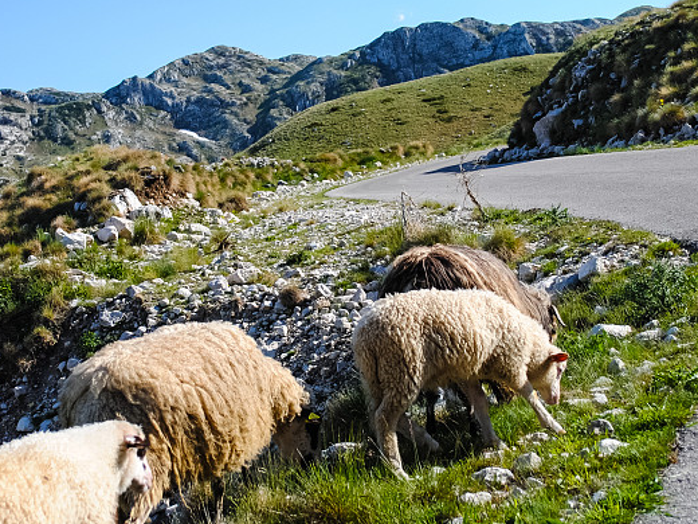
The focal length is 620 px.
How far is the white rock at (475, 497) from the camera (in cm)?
457.0
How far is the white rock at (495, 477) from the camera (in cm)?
485.9
